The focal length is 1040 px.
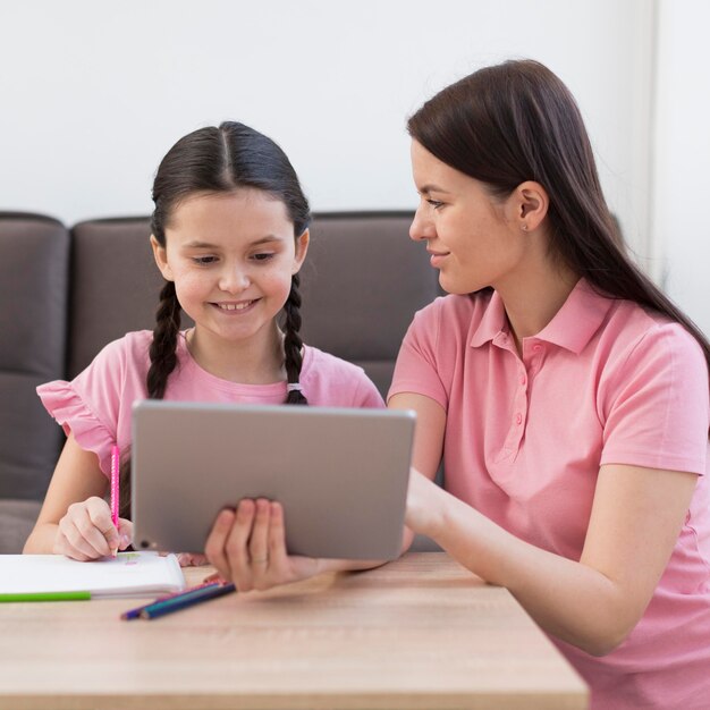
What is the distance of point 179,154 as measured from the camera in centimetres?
147

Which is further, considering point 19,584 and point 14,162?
point 14,162

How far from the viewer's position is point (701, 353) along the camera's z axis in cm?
125

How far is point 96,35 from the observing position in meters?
2.42

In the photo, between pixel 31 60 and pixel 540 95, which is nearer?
pixel 540 95

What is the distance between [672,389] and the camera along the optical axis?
1188 mm

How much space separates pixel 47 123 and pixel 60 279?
506mm

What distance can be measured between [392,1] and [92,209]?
85cm

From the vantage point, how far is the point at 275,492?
94 cm

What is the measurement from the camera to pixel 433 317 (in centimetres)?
144

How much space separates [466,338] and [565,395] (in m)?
0.19

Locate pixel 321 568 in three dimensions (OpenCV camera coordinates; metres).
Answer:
(-0.03, 0.21, 1.04)

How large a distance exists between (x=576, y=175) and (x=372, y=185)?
3.81ft

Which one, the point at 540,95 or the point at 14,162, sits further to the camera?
the point at 14,162

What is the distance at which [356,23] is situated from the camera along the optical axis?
7.90 feet

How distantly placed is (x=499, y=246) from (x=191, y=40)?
54.1 inches

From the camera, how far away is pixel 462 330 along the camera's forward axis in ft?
4.71

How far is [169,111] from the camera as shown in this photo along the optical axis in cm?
242

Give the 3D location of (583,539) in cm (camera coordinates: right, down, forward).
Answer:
(28, 22, 127)

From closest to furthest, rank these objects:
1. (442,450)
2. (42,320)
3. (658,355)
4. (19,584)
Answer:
1. (19,584)
2. (658,355)
3. (442,450)
4. (42,320)

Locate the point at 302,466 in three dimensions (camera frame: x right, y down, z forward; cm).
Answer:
(-5, 10, 91)

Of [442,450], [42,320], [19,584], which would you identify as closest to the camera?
[19,584]

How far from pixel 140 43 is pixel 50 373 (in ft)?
2.73
